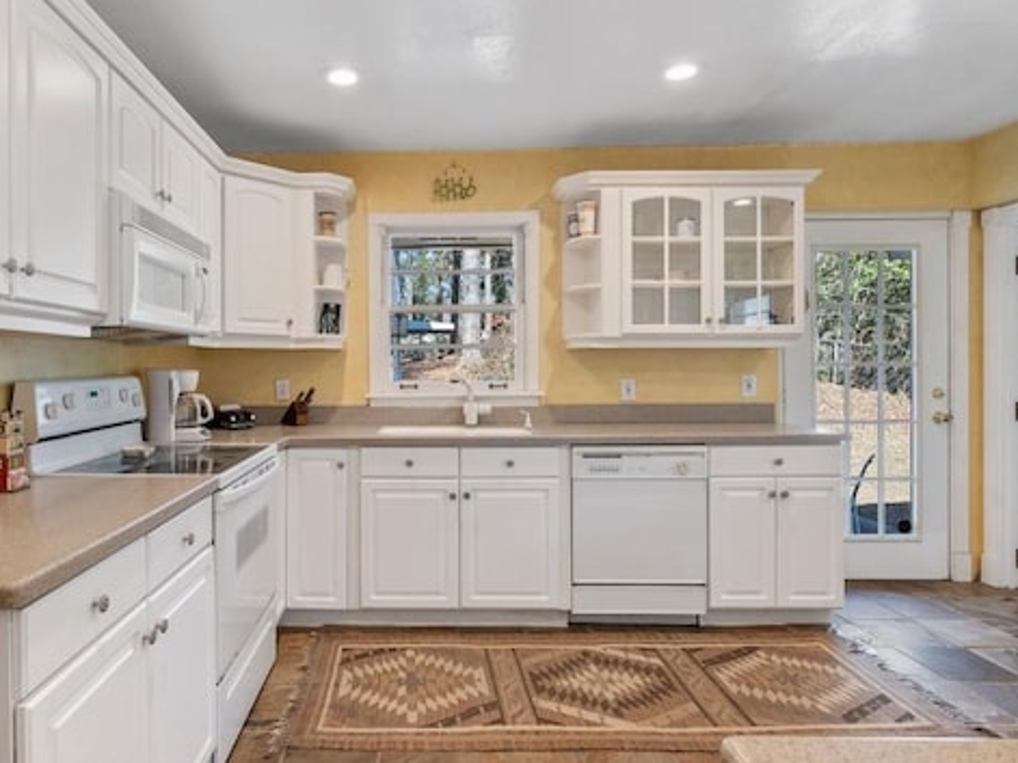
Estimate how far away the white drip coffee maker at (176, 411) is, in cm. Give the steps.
Endpoints: (170, 369), (170, 444)
Real size ≈ 32.2 cm
Size in pixels = 444 − 369 = 75 px
Focal length ≈ 700 px
Distance = focal length × real size / size in pixels = 700 × 32.2 / 75 = 300.5 cm
